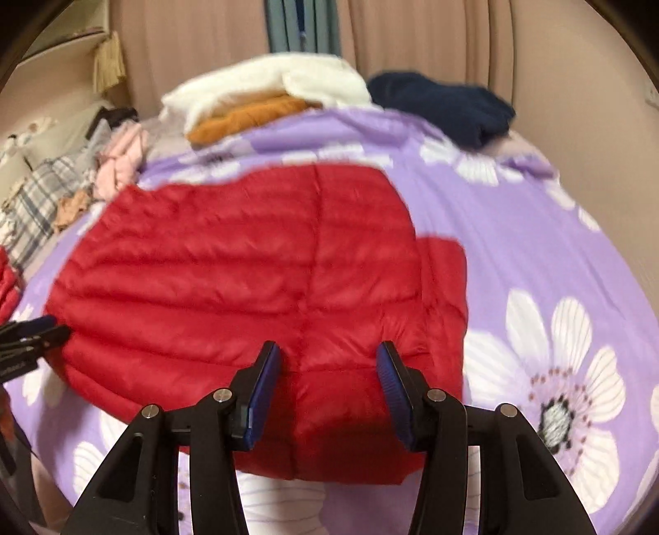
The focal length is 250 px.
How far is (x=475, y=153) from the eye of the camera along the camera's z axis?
15.20 inches

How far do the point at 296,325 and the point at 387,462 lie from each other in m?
0.083

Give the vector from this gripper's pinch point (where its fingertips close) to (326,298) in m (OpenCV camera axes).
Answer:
(-0.003, -0.028, 0.010)

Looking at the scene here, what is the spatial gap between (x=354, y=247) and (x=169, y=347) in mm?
129

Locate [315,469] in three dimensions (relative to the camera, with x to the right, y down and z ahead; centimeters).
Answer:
(-0.6, 8.5, 9.3)

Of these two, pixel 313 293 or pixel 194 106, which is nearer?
pixel 313 293

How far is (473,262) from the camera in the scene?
0.216m

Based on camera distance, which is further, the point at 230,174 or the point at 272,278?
the point at 230,174

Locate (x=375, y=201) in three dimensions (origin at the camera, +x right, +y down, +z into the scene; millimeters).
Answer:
(36, -65, 192)

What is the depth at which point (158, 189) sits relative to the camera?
8.70 inches

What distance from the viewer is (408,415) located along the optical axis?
0.069 meters

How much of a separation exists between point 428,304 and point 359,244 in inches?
2.27

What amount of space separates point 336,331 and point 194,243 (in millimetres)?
115

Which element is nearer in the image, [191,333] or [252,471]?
[252,471]

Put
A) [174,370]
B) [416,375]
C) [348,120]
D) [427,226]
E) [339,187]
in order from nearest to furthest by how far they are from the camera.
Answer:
[416,375]
[174,370]
[339,187]
[427,226]
[348,120]

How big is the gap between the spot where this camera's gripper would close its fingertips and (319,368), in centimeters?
1.4

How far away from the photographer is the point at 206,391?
0.107m

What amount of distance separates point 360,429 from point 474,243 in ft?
0.733

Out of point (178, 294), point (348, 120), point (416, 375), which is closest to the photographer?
point (416, 375)

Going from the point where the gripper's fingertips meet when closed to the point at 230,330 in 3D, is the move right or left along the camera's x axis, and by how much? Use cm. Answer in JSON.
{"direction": "left", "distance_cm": 5.4}

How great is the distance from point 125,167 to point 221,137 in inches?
13.33

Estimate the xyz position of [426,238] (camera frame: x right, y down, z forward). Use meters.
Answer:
(0.076, -0.035, 0.185)

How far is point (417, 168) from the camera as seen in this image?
38.0cm

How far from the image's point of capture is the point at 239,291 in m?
0.140

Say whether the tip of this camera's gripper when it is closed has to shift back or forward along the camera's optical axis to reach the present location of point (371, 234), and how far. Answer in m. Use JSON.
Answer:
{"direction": "forward", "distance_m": 0.039}

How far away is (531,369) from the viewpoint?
0.461ft

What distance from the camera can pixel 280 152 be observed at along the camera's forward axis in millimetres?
490
